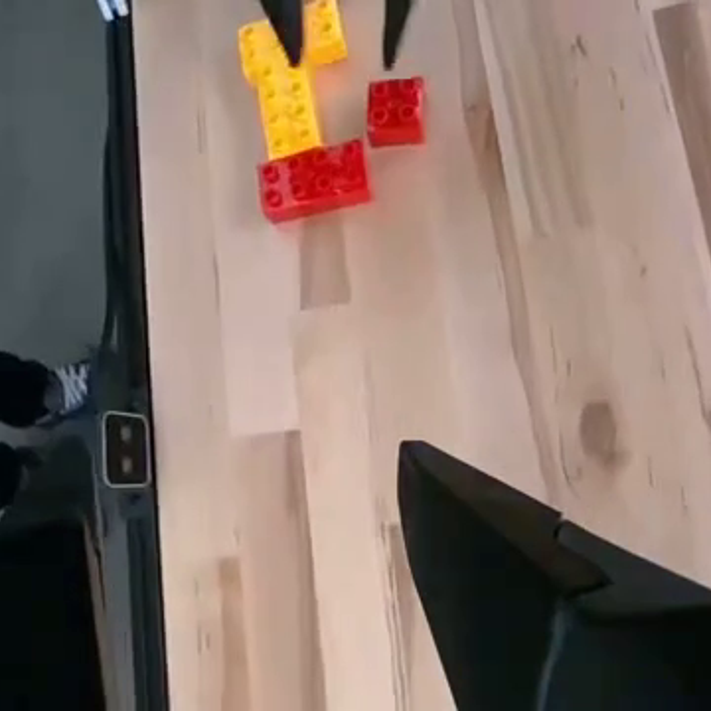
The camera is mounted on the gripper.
Tell me the distance from the camera to the yellow block near (285, 95). Report lengths in inches. Roughly is fine. Leave out the unit. 15
Find the real distance, not the image one, between the red block near (395, 95) and the yellow block near (285, 95). Report lengths in inches. Roughly is fine. Leave out the unit. 3
What's the range from the camera to the red block near (395, 95) in inches? Roughly is fine. Leave out the unit. 14
